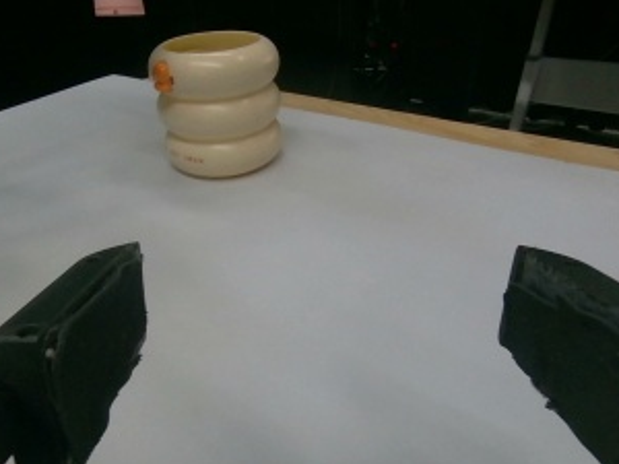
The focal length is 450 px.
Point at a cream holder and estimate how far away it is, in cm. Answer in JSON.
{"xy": [213, 69], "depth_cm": 31.9}
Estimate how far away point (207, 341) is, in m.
0.231
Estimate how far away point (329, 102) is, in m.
0.570
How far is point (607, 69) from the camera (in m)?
1.369
